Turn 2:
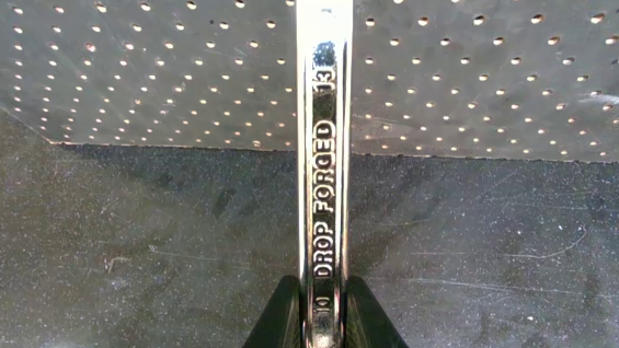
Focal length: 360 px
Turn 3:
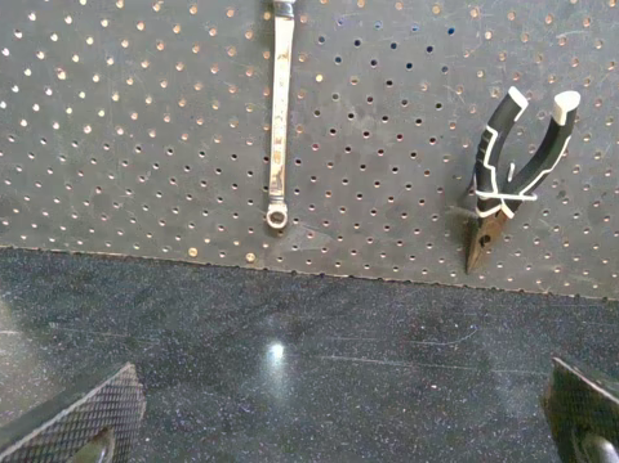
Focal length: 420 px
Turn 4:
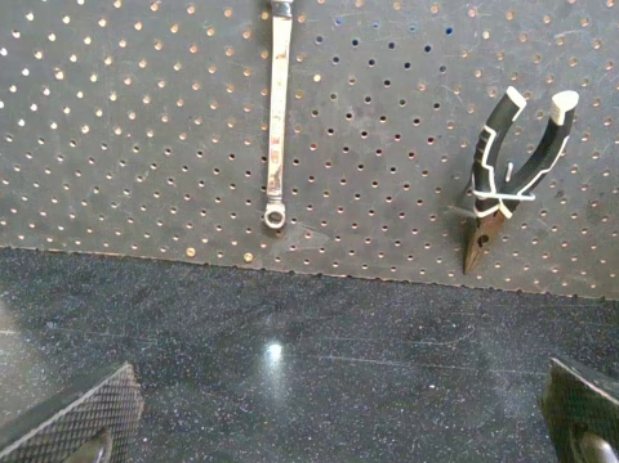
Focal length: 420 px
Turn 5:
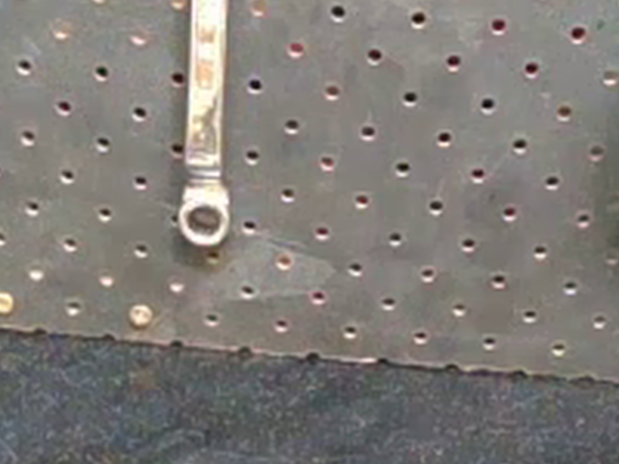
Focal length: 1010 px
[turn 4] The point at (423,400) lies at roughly 27.0 centimeters from the camera.
